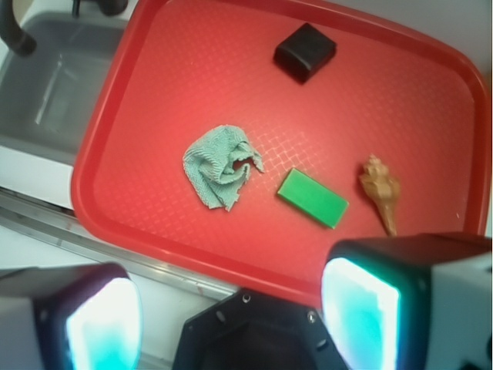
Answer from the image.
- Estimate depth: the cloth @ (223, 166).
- Looks like 21.9 cm.
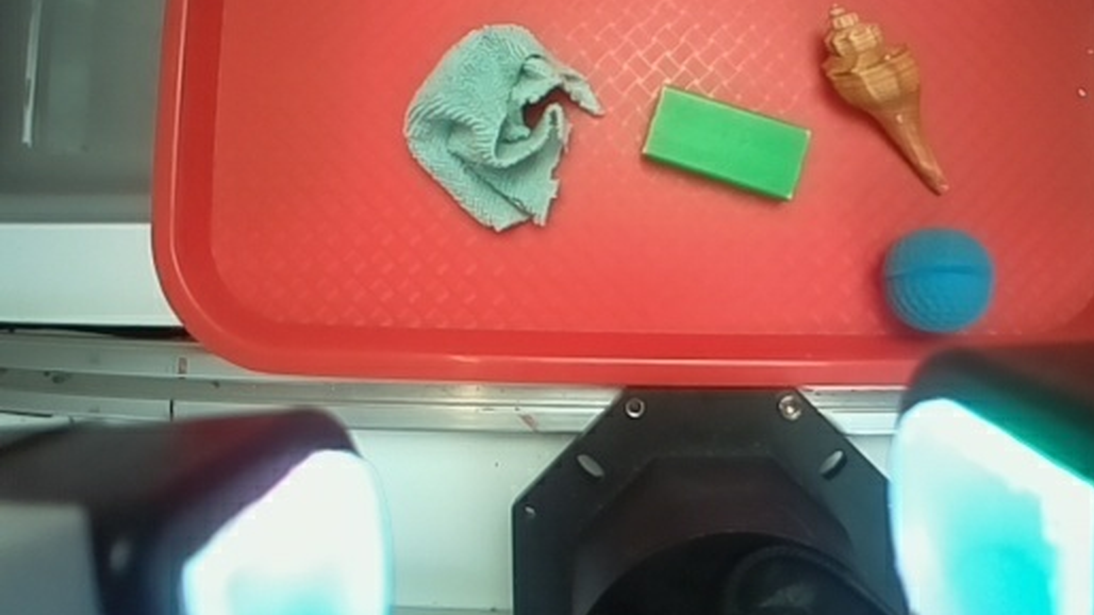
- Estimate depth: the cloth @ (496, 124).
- Looks like 25.6 cm.
